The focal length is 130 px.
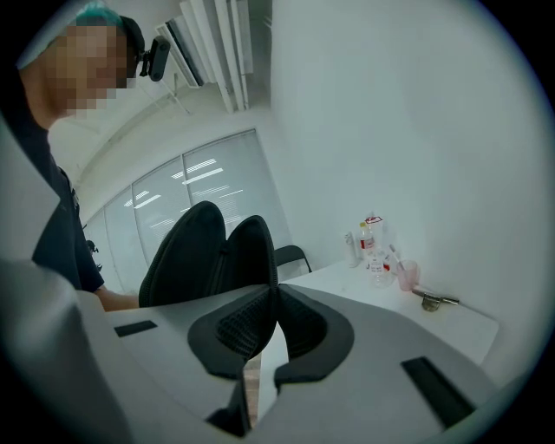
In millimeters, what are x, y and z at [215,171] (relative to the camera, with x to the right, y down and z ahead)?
(-782, -645, 1577)

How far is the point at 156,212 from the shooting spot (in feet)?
5.044

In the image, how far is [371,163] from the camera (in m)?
0.430

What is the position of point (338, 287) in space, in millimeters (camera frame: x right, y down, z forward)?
(298, 316, 543)

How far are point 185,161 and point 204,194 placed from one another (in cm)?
61.3

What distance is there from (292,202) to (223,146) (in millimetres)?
1215

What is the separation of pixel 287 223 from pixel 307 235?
10.93 inches

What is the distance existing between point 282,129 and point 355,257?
154.3 cm

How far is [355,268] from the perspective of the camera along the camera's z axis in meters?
0.638

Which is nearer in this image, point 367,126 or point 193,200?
point 367,126

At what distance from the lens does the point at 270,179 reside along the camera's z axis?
159.3 centimetres

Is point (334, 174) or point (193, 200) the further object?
point (193, 200)

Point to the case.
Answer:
[208, 252]

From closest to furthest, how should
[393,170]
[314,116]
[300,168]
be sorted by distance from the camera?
[393,170]
[314,116]
[300,168]

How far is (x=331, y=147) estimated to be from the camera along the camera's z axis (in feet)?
2.150

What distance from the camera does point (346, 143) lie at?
20.68 inches

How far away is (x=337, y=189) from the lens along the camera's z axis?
0.737 m

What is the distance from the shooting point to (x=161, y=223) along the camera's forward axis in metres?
1.542
